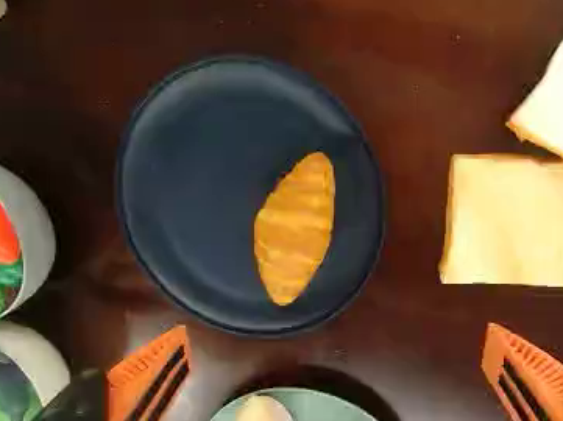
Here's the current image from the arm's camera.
The span of the dark plate from edge to edge is 25 centimeters.
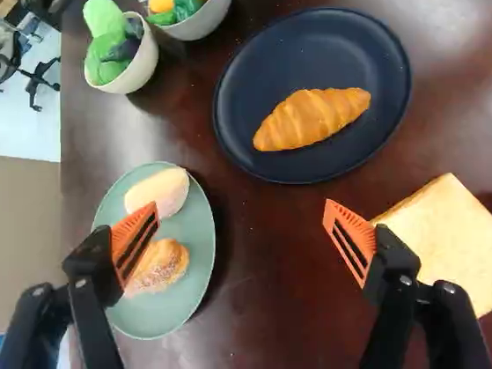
The span of the golden-brown croissant from edge to edge is 7 centimeters.
